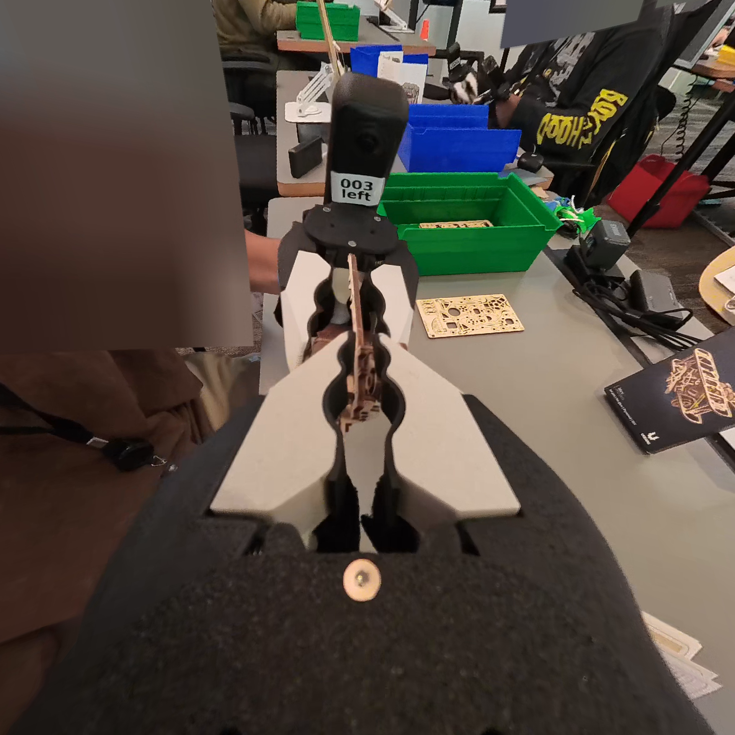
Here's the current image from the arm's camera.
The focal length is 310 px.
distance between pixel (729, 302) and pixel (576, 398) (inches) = 7.9
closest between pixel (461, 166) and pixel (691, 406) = pixel (691, 406)
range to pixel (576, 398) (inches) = 17.3
